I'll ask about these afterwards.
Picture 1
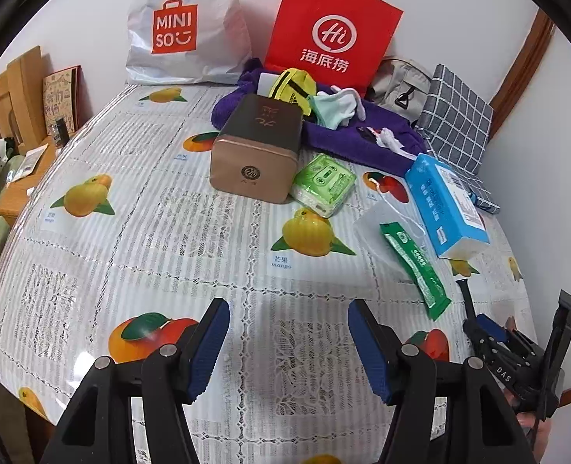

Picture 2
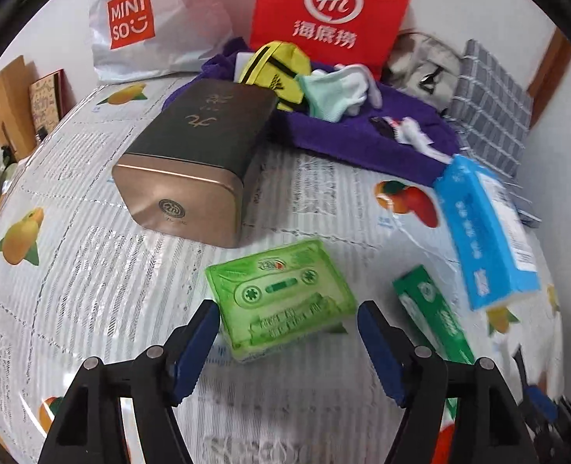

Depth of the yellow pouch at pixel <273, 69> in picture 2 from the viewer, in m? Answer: 0.230
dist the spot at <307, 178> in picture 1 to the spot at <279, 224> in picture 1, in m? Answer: 0.060
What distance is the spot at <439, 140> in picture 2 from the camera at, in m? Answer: 0.279
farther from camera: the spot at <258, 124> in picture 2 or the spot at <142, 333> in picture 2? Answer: spot at <258, 124> in picture 2
